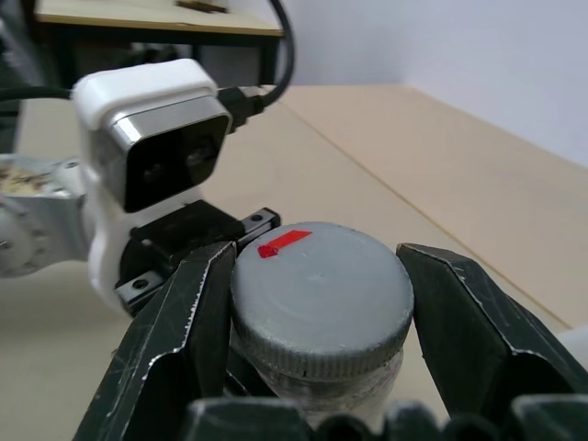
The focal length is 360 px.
Prompt: I want to know how far the lid is from the camera.
Response: Approximately 8.5 cm.

Prompt: teleop here, will the lid fit between the pads at 8.4 cm open?
Response: Yes.

